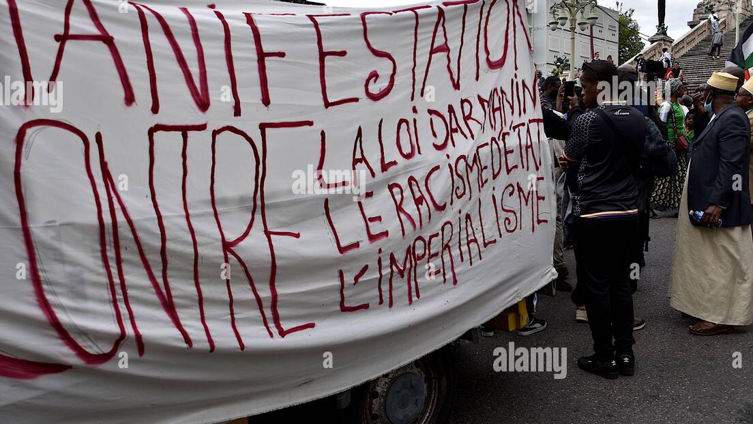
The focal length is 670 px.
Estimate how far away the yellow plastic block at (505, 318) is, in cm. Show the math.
Edges: (483, 330), (526, 304)
Actual size ≈ 27.5 cm
Size in pixels = √((526 - 483)² + (330 - 304)²) = 50 px
Distance = focal length × actual size / size in pixels = 670 × 27.5 / 50 = 368.5 cm
